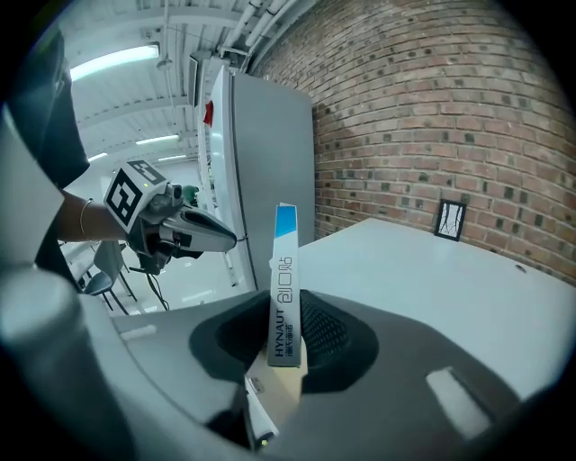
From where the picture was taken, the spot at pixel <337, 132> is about 27.0 inches away.
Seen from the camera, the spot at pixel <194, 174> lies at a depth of 155.3 inches.
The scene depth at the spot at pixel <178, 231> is 5.8 inches.
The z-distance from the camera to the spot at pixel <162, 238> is 5.7 inches.
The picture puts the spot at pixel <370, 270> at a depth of 11.4 inches.
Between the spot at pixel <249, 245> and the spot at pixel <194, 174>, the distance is 187.8 inches.
